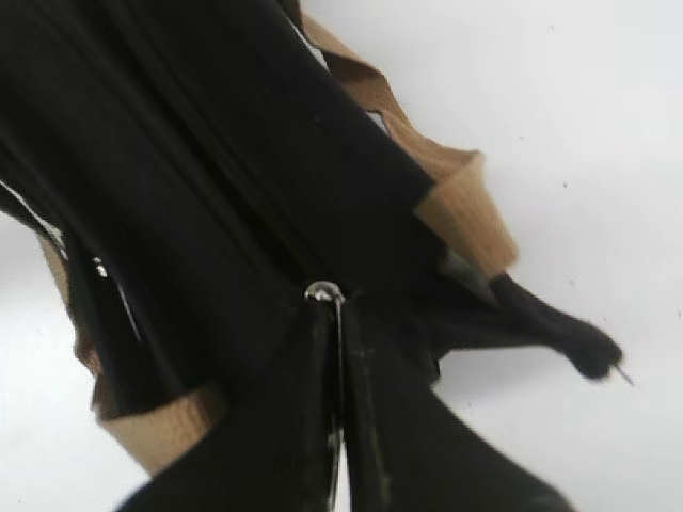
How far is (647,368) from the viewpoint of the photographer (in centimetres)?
29.1

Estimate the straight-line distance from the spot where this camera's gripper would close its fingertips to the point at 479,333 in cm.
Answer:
17.8

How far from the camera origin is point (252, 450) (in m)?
0.066

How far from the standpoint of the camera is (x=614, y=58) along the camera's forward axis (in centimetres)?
30.4

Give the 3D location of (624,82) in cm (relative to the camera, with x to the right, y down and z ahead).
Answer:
(16.1, -8.8, 30.3)

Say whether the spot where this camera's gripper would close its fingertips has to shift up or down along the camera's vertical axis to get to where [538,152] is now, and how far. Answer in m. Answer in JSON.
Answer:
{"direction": "up", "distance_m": 0.074}

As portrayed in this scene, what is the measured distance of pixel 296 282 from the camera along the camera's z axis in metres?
0.271

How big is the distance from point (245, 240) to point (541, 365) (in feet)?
0.580

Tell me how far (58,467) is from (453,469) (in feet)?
1.055

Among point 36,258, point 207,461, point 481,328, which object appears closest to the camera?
point 207,461

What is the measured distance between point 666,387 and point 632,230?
0.288 feet

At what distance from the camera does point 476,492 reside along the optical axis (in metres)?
0.057

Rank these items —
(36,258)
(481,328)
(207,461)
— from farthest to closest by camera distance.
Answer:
(36,258), (481,328), (207,461)

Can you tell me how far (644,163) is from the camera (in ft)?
0.981

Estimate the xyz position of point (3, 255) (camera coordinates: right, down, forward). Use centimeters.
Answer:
(-20.5, 1.1, 31.9)

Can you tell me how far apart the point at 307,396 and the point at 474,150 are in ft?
0.810

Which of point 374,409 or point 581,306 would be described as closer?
point 374,409

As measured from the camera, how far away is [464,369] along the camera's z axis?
296 millimetres

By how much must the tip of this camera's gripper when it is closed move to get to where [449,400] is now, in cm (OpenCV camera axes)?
(6.1, 6.7, 17.5)

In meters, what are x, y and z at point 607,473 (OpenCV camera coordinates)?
(0.144, 0.129, 0.289)

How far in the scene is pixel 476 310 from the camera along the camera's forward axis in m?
0.280

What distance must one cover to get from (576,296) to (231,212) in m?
0.196

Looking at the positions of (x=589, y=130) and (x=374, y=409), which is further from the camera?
(x=589, y=130)

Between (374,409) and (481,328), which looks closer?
(374,409)

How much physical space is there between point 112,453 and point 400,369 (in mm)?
280

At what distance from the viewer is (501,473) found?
6.1 centimetres

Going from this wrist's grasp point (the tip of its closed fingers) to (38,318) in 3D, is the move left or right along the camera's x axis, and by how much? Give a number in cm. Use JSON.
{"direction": "left", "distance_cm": 18.0}
